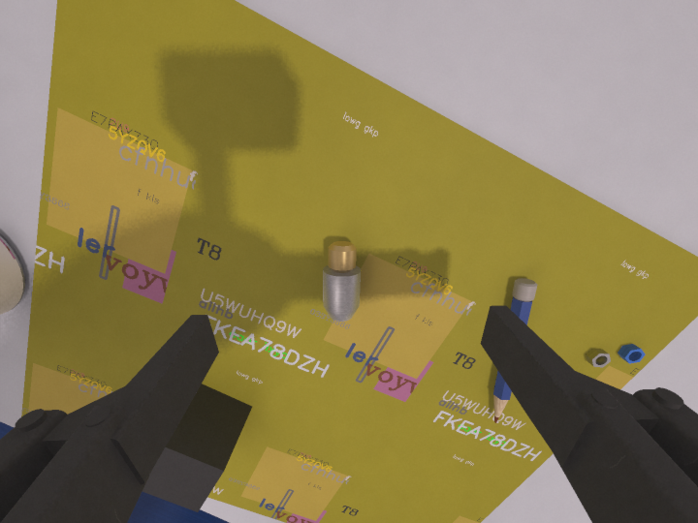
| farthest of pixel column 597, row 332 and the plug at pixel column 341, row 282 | pixel column 597, row 332 |
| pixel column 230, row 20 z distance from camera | 0.12m |
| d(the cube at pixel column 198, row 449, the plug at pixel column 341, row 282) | 0.12m |
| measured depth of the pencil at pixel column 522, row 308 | 0.14m |
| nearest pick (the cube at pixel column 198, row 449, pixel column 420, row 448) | the cube at pixel column 198, row 449 |
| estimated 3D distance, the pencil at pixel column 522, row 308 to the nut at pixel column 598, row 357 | 0.07m |
